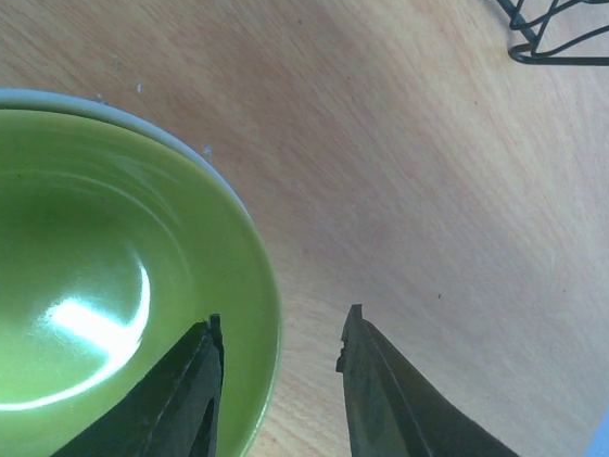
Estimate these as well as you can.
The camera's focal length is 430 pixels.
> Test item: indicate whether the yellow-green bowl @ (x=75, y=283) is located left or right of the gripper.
left
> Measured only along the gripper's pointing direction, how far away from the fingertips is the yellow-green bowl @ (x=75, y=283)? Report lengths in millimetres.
42 mm
